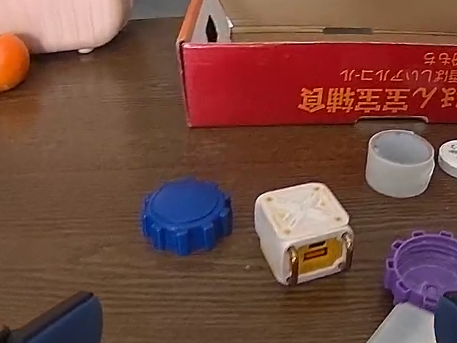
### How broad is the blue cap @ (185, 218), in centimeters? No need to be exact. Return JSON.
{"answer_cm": 5}

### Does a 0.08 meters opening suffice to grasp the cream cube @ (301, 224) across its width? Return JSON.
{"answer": true}

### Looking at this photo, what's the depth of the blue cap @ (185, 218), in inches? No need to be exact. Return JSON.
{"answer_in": 11}

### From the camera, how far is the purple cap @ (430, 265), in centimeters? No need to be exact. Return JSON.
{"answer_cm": 26}

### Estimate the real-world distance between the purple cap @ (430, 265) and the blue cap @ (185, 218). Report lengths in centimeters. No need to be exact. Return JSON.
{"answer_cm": 14}

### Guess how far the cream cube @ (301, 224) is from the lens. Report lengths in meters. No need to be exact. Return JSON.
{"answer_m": 0.26}

